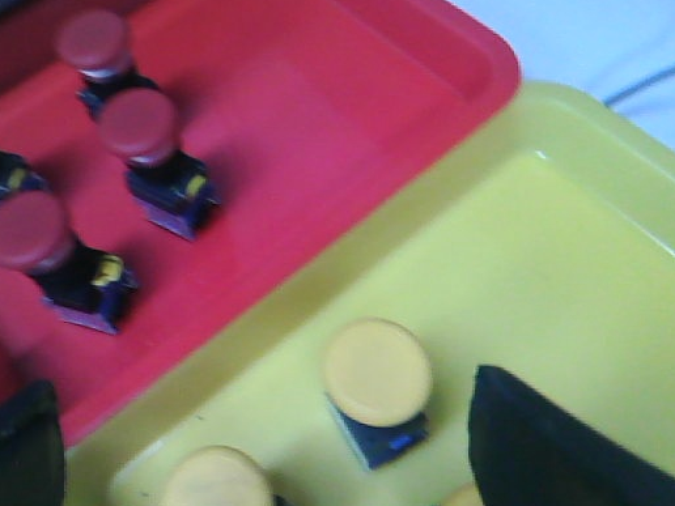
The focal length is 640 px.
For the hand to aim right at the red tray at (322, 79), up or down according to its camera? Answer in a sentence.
Move up in the image.
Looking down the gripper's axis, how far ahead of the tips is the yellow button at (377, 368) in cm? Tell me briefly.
9.6 centimetres in the pointing direction.
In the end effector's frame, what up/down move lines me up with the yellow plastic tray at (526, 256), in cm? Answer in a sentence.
Go 4.4 centimetres down.
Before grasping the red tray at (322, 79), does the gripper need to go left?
No.
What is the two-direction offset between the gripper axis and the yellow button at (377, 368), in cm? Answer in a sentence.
Shift 3.7 centimetres to the right and 4.6 centimetres down.
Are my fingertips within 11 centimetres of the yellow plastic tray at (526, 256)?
No.
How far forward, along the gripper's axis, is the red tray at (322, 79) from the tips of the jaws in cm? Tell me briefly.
30.2 centimetres forward.
